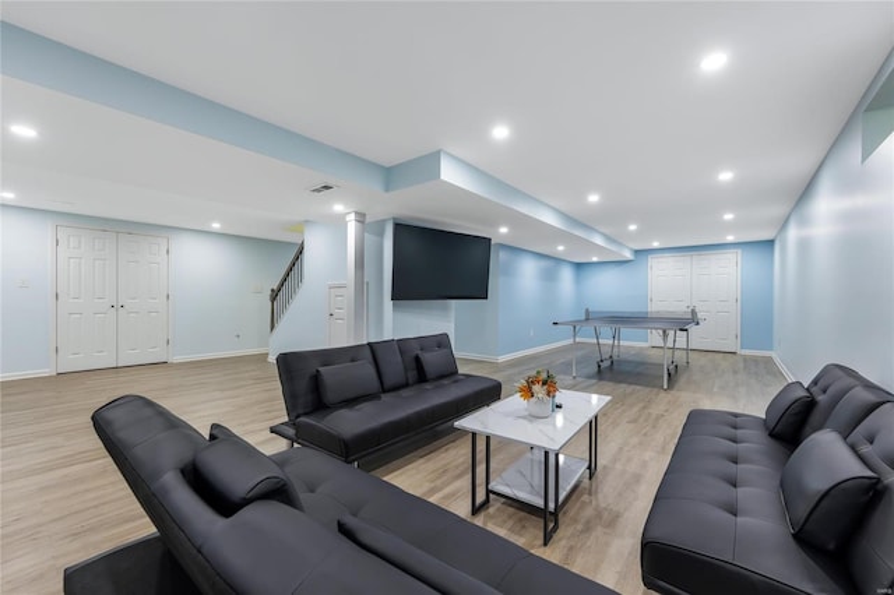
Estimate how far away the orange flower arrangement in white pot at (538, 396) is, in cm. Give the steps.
Opposite edges: (539, 370), (539, 418)
Real span ≈ 30.1 cm
Apparent span = 418 - 370 = 48 px
Focal length ≈ 370 px
Distance from the camera = focal length · real span / apparent span = 370 · 30.1 / 48 = 232.0 cm
